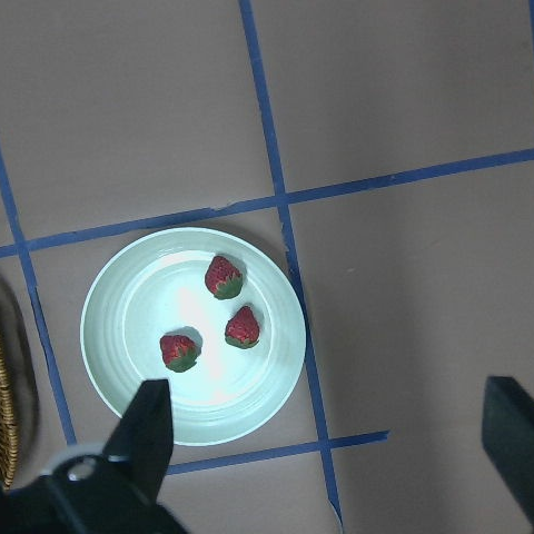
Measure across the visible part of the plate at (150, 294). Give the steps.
Physical size ~ 19.7 cm
Opposite edges: (91, 286), (296, 382)
Apparent size = sqrt((296 - 91)**2 + (382 - 286)**2) = 226 px
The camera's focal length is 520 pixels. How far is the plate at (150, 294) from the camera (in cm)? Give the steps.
Depth = focal length * physical size / apparent size = 520 * 19.7 / 226 = 45.3 cm
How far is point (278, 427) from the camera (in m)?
0.49
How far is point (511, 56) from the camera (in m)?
0.44
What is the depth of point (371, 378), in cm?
48.6
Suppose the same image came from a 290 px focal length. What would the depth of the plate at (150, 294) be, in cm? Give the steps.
Depth = focal length * physical size / apparent size = 290 * 19.7 / 226 = 25.3 cm
